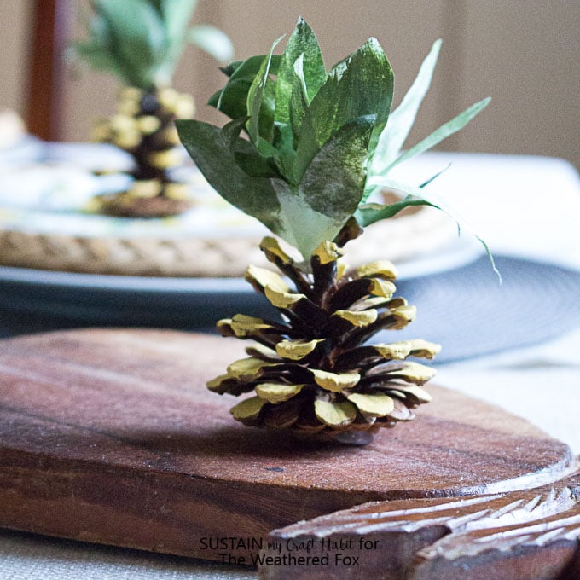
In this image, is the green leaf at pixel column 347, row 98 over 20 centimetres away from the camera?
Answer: yes
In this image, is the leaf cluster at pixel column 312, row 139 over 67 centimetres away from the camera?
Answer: no
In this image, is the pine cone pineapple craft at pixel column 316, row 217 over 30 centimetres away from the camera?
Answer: yes
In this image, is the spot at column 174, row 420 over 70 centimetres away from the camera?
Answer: no
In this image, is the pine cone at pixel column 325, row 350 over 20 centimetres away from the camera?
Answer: yes
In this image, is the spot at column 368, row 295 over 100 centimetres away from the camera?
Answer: no
